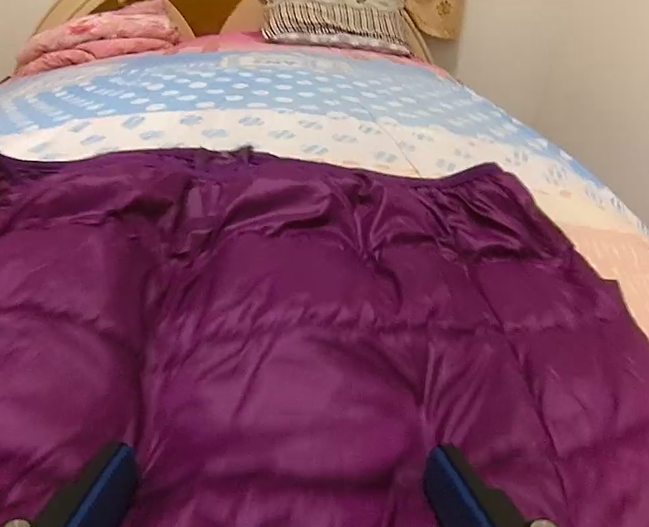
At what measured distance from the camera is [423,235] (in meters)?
0.18

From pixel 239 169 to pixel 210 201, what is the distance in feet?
0.12

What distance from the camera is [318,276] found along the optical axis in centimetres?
14.3

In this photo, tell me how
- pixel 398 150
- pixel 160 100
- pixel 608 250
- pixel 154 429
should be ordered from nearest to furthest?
pixel 154 429, pixel 608 250, pixel 398 150, pixel 160 100

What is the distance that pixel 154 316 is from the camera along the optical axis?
0.12 metres

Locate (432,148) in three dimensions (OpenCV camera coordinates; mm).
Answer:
(128, -138, 449)

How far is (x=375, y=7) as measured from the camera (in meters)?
1.33

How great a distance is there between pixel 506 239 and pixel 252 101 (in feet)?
1.43

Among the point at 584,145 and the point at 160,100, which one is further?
the point at 584,145

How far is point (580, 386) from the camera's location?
13.5cm

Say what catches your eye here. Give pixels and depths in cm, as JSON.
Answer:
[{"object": "purple puffer jacket", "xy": [262, 351], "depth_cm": 11.4}]

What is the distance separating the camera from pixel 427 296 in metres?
0.15

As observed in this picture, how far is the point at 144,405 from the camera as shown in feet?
0.33

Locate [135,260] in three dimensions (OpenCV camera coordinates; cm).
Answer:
(-6.8, -0.3, 13.6)

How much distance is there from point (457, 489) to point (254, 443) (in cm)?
5.2

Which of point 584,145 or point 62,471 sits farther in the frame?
point 584,145

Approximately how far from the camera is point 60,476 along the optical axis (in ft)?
0.24

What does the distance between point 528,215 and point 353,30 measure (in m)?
1.37
